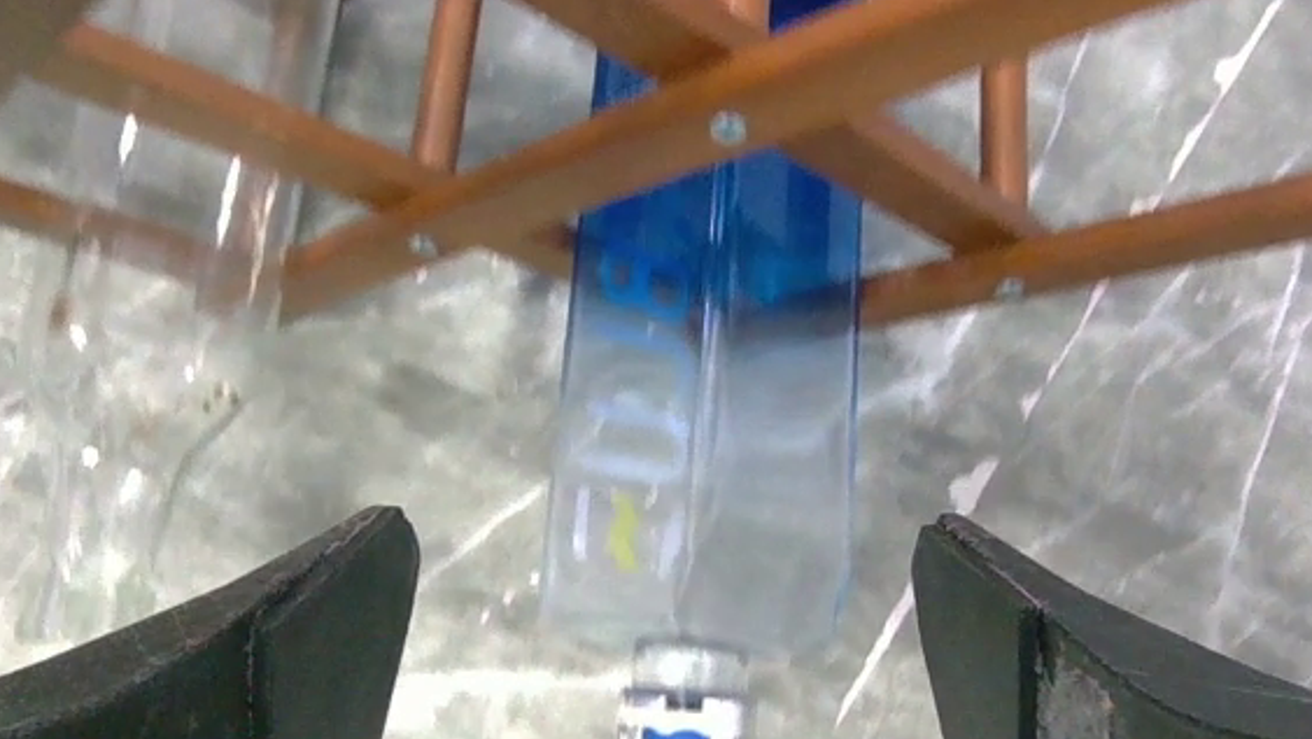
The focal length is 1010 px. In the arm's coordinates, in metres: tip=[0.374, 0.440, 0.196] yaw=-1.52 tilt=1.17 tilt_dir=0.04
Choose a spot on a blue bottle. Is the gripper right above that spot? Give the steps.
Blue bottle: pixel (711, 322)
Where the gripper would land: (671, 606)
Offset right in the picture: about 0.009 m
Offset up in the picture: about 0.065 m
Picture right, in the arm's axes = (cos(yaw), sin(yaw)) = (cos(-1.52), sin(-1.52)) = (0.051, -0.999)
Picture up, in the arm's axes = (-sin(yaw), cos(yaw)) = (0.999, 0.051)
Move = offset right * picture right + offset up * picture up = 0.009 * (0.051, -0.999) + 0.065 * (0.999, 0.051) = (0.065, -0.006) m
Target = tip + move = (0.374, 0.440) + (0.065, -0.006) = (0.439, 0.434) m
Length of the move = sqrt(0.065^2 + (-0.006)^2) = 0.065 m
Lined up (within 0.02 m)? 0.065 >= 0.02, so no
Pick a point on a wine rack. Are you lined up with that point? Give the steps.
Wine rack: pixel (1003, 31)
Where the gripper would land: (671, 606)
Offset right in the picture: about 0.054 m
Offset up in the picture: about 0.081 m
Picture right, in the arm's axes = (cos(yaw), sin(yaw)) = (cos(-1.52), sin(-1.52)) = (0.051, -0.999)
Picture up, in the arm's axes = (-sin(yaw), cos(yaw)) = (0.999, 0.051)
Move = offset right * picture right + offset up * picture up = 0.054 * (0.051, -0.999) + 0.081 * (0.999, 0.051) = (0.084, -0.050) m
Target = tip + move = (0.374, 0.440) + (0.084, -0.050) = (0.458, 0.390) m
Length of the move = sqrt(0.084^2 + (-0.050)^2) = 0.098 m
Lined up (within 0.02 m)? 0.098 >= 0.02, so no
